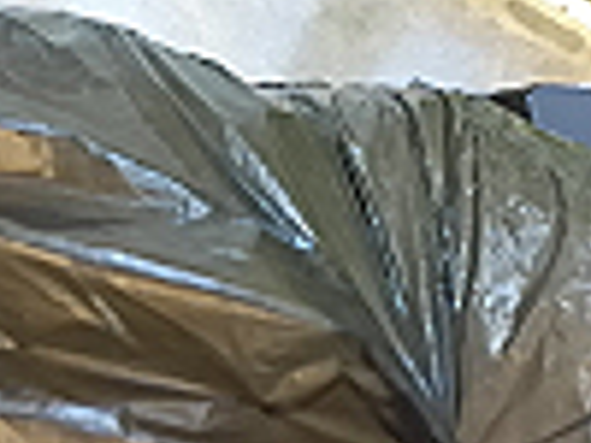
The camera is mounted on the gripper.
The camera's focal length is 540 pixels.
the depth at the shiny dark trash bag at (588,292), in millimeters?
The z-distance from the camera to the shiny dark trash bag at (588,292) is 127 millimeters.
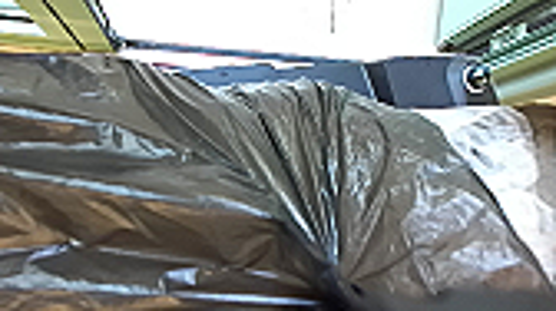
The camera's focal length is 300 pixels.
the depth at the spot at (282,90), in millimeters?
The z-distance from the camera to the spot at (282,90) is 156 millimeters.
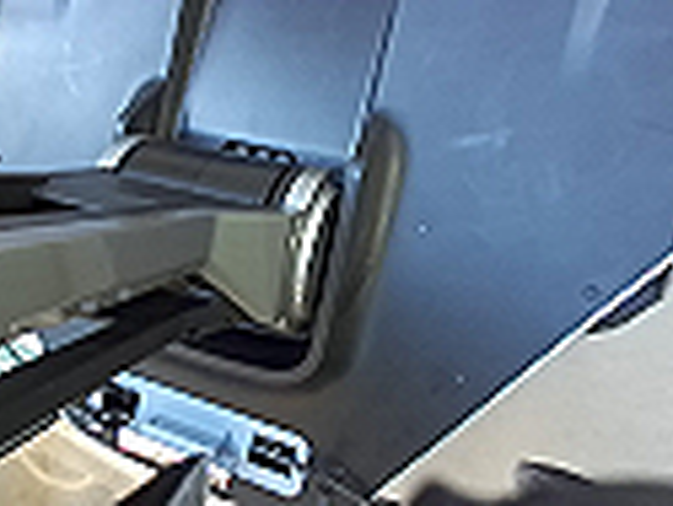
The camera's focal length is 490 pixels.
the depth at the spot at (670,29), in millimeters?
The z-distance from the camera to the spot at (670,29) is 339 millimeters.
